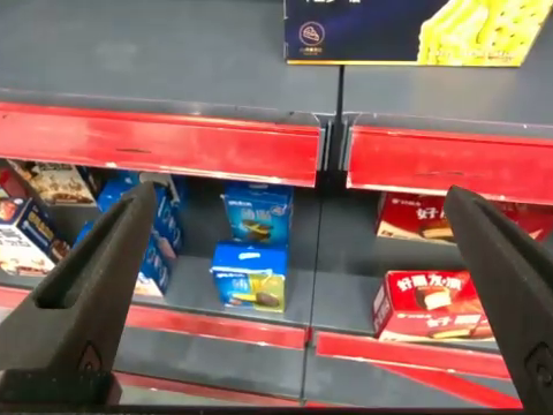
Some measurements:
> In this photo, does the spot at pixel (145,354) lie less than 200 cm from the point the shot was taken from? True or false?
true
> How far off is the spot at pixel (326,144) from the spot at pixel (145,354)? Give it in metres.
0.663 m
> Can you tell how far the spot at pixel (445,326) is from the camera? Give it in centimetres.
50.2 cm
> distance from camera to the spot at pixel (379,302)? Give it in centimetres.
53.6 cm
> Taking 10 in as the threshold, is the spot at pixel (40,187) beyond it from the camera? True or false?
true
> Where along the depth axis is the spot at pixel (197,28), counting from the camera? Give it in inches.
11.8 in
